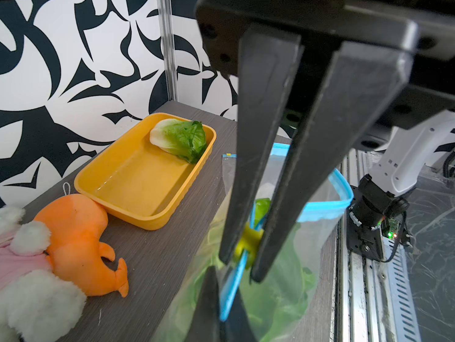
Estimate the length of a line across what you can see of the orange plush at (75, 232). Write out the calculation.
True size ≈ 18.5 cm
Opposite edges: (62, 197), (99, 295)
Size in pixels = √((99 − 62)² + (295 − 197)²) = 105 px
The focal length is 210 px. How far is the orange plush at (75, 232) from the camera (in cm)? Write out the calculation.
Depth = focal length × true size / size in pixels = 210 × 18.5 / 105 = 37.0 cm
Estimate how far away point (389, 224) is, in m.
0.489
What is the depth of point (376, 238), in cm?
47.5
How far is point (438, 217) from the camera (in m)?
0.532
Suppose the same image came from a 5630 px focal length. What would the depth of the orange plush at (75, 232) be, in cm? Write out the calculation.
Depth = focal length × true size / size in pixels = 5630 × 18.5 / 105 = 992.0 cm
